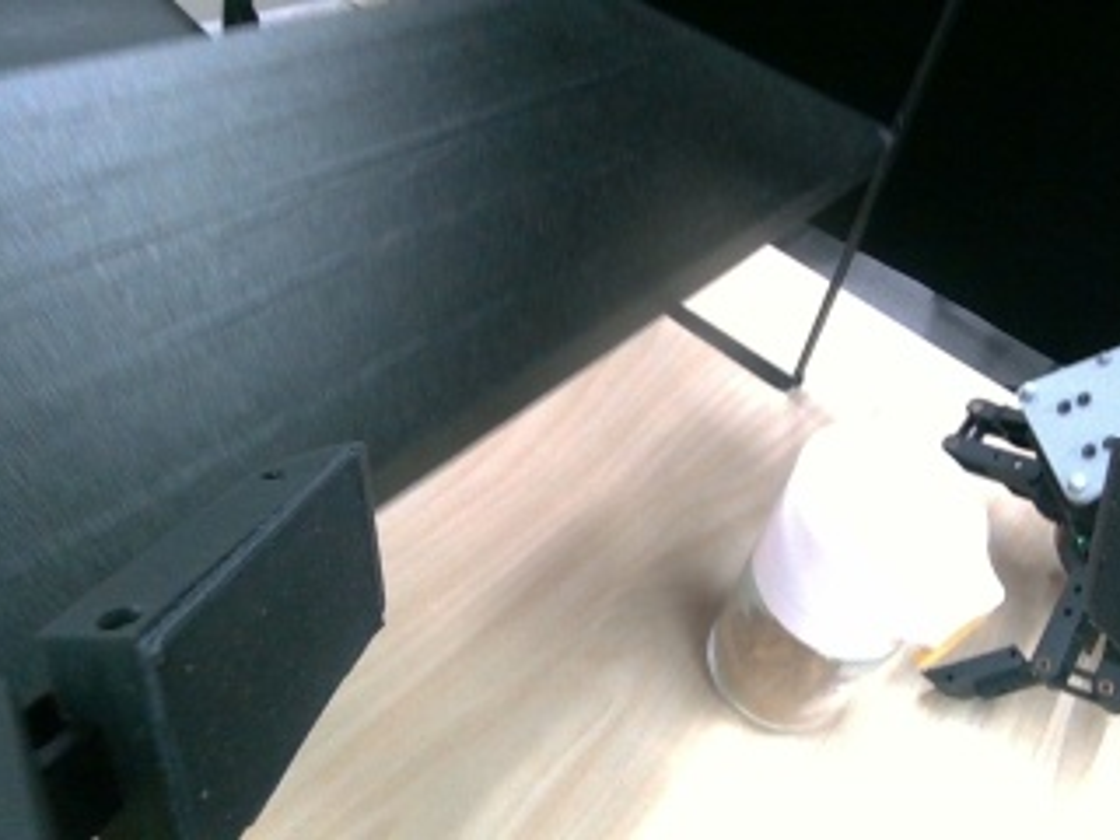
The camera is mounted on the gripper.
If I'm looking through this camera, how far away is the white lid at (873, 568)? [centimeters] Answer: 20.1 centimeters
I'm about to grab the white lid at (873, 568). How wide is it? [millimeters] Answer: 68 millimeters
